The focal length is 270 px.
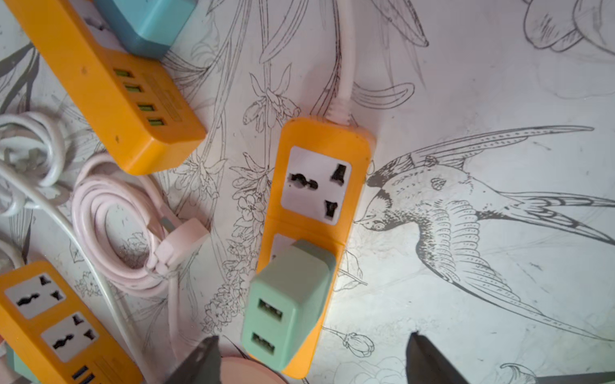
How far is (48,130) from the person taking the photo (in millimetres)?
224

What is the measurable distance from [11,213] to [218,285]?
0.168m

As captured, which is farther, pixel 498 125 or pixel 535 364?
pixel 535 364

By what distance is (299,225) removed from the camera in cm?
15.5

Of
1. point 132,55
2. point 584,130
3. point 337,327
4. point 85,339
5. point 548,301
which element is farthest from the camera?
point 85,339

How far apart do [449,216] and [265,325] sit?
0.117 metres

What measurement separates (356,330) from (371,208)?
0.289 feet

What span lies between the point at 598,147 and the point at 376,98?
0.359 feet

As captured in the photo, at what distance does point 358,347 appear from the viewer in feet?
0.656

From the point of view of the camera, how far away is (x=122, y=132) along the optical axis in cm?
15.5

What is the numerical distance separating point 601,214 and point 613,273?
0.105 ft

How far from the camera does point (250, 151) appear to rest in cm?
18.9

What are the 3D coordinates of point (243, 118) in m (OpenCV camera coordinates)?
(-0.043, -0.046, 0.185)

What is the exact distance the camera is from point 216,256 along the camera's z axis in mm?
221

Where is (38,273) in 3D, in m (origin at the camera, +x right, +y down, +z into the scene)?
(-0.270, 0.077, 0.278)

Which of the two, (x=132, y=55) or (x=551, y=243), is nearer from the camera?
(x=551, y=243)

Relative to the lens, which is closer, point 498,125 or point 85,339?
point 498,125

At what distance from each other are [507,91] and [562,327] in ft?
0.429

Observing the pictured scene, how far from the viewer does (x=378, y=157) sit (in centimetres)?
16.4

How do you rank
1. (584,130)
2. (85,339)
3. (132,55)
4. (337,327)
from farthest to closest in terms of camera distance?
(85,339) > (337,327) > (132,55) > (584,130)

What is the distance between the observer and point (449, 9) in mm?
136

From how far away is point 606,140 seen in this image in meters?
0.129

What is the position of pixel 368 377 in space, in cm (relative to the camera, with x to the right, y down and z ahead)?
(4.6, 13.1, 20.3)
